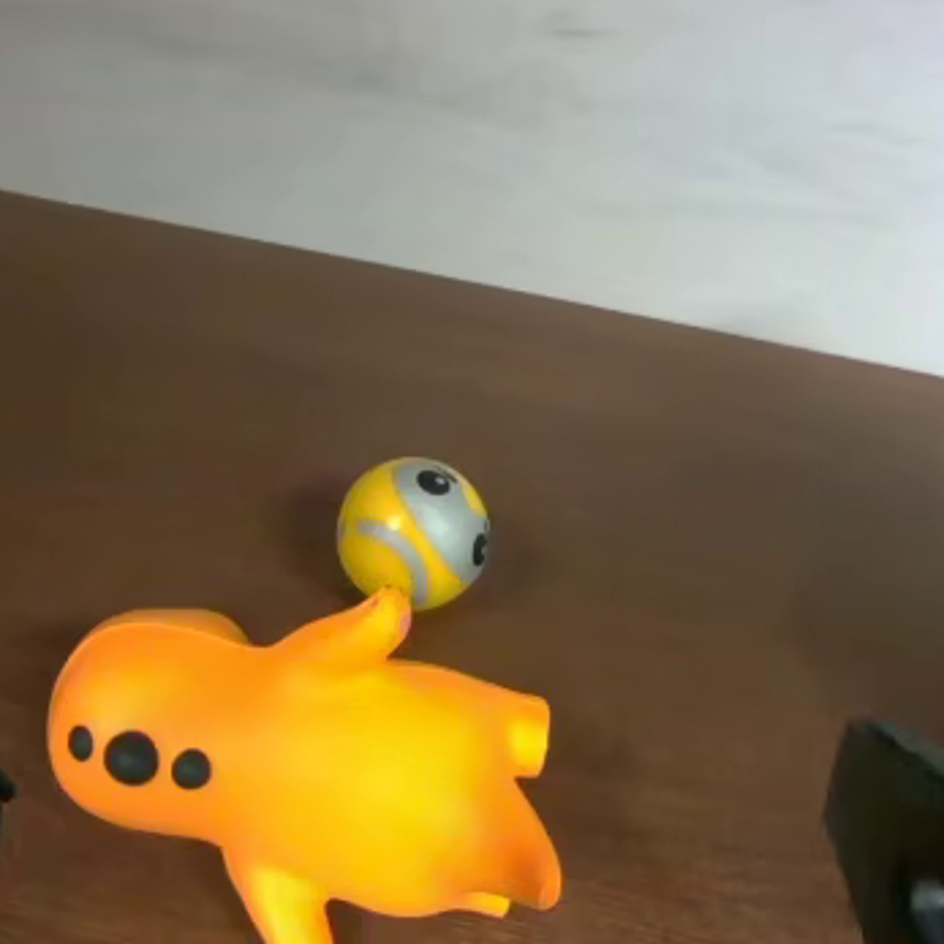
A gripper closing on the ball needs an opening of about 5.4 centimeters.
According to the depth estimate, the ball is 30.6 centimeters from the camera.
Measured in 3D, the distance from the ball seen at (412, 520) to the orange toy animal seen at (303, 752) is 10.7 centimeters.
